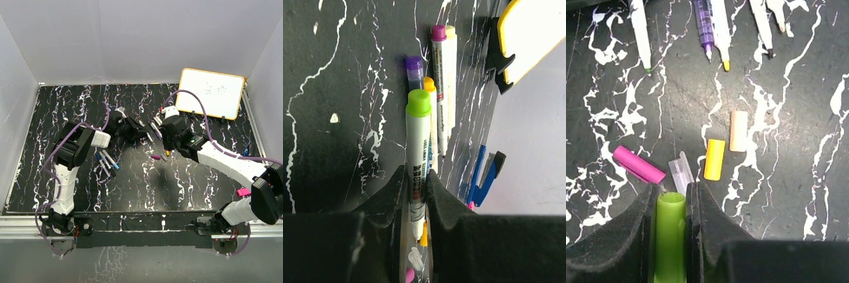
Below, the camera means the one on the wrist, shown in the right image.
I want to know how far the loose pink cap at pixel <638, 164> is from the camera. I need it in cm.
It's about 25.3 cm away.
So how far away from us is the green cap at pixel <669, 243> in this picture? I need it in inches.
Close to 4.6 in.
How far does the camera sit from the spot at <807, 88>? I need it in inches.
The camera is 10.5 in from the spot at <807, 88>.
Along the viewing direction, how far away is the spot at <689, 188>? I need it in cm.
13.2 cm, roughly.
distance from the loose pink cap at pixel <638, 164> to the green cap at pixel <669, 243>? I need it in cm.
Close to 14.4 cm.
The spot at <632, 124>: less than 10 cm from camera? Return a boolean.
false
